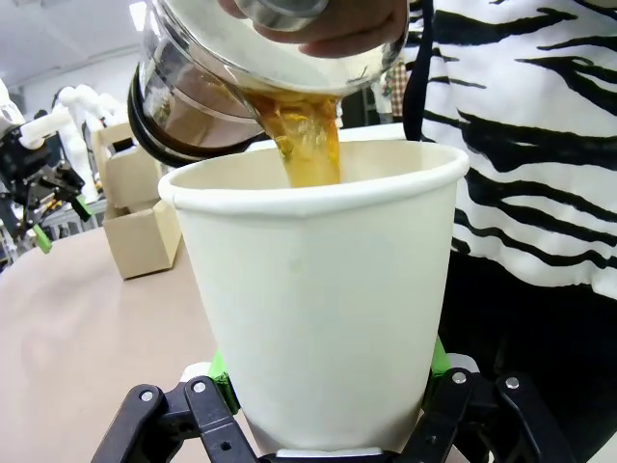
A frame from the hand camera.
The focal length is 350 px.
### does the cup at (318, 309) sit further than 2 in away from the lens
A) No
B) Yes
B

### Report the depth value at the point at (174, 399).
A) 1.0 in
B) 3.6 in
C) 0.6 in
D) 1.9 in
B

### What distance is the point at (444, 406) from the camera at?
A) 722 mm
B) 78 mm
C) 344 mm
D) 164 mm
B

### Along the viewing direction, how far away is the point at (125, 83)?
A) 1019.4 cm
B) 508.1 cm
B

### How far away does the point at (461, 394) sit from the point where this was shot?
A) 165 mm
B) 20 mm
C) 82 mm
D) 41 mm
C

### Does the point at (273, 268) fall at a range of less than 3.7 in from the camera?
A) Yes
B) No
A

